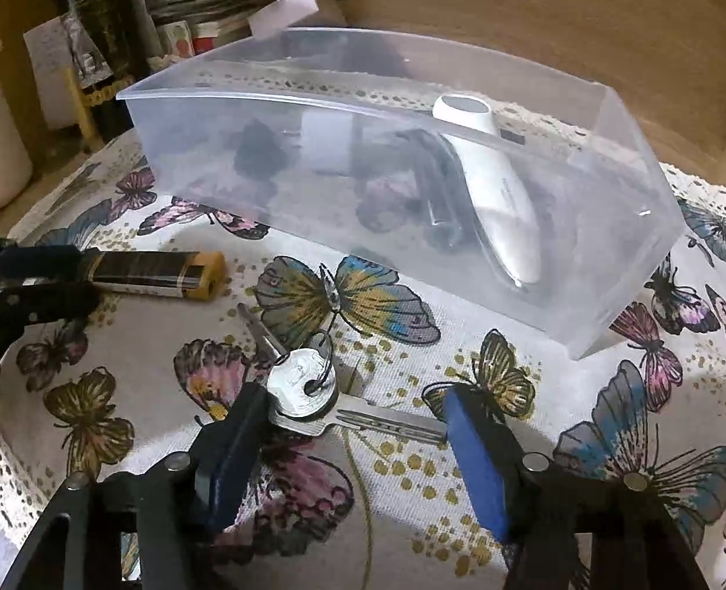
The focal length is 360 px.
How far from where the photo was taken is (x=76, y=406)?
0.362 ft

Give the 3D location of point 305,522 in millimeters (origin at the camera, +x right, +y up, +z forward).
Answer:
(-17, -69, 93)

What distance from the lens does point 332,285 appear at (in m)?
0.150

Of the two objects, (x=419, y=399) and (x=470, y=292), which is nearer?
(x=419, y=399)

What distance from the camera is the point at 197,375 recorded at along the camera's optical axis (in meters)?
0.124

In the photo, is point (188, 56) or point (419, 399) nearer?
point (419, 399)

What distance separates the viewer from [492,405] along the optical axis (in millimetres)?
118

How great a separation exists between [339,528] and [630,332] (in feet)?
0.489

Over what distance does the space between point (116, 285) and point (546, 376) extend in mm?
194

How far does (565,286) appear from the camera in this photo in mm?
114

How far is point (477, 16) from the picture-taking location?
254 millimetres

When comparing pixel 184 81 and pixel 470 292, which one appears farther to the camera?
pixel 184 81

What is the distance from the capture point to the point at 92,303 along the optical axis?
144 millimetres

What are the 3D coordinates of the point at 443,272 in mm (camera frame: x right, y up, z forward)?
(32, 9, 142)

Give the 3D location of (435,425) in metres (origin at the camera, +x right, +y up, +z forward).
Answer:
(0.024, -0.043, 0.113)

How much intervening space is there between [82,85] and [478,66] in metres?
0.345

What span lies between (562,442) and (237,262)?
15.6 centimetres

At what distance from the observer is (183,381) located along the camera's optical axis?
12.2cm

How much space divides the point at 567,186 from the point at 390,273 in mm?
85

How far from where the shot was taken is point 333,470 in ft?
0.341

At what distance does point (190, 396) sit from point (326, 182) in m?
0.096

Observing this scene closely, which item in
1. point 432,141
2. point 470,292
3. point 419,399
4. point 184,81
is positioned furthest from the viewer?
point 184,81

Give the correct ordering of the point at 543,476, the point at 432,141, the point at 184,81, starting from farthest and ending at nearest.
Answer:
the point at 184,81, the point at 432,141, the point at 543,476
